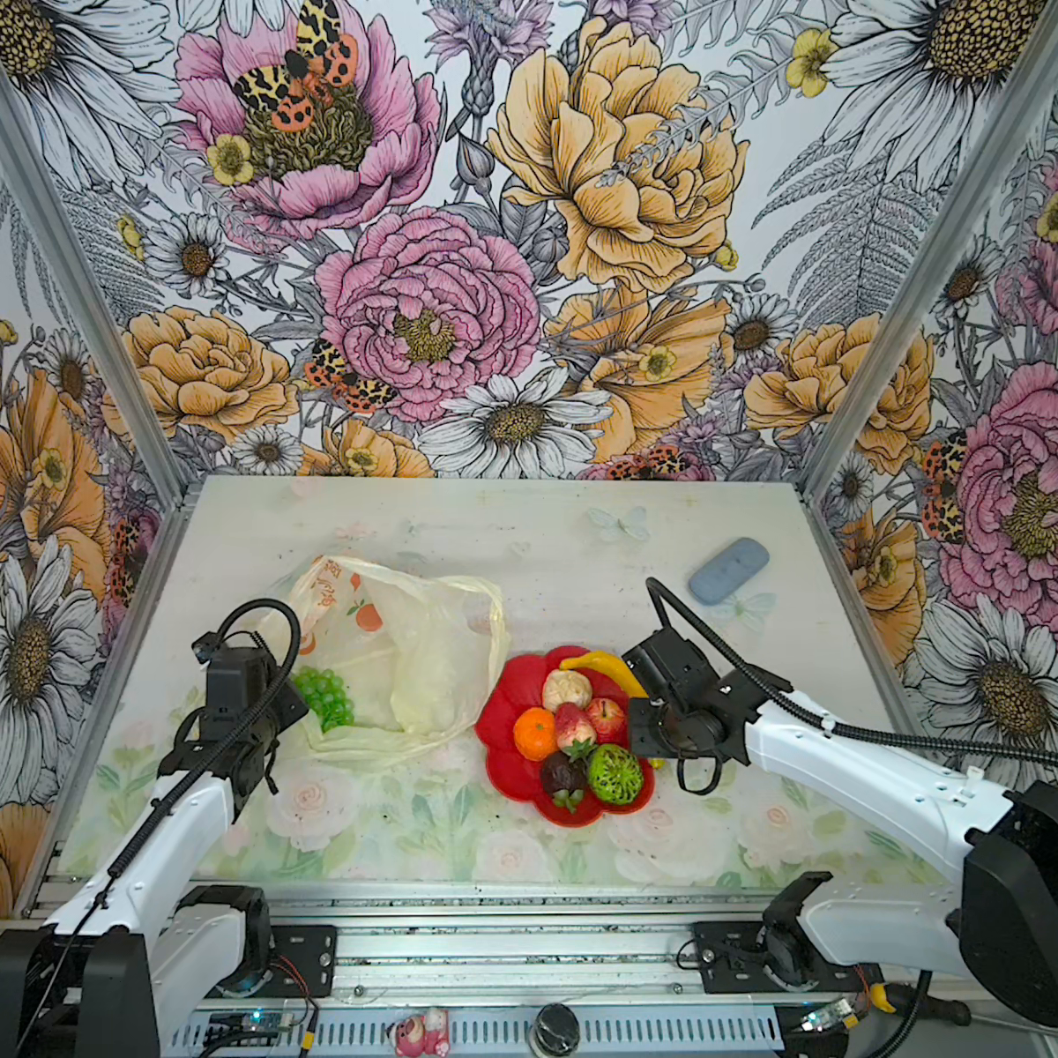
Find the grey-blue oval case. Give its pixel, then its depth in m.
(733, 567), 1.088 m
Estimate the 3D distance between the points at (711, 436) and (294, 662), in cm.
86.8
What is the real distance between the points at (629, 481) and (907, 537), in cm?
45.9
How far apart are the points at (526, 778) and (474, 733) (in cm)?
9.5
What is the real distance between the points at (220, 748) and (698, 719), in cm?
43.1
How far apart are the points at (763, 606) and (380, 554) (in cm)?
63.7
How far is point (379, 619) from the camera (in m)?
0.923
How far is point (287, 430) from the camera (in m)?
1.185
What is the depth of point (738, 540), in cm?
113.9
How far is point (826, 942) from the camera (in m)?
0.625
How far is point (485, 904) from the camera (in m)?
0.821
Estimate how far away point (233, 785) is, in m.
0.607
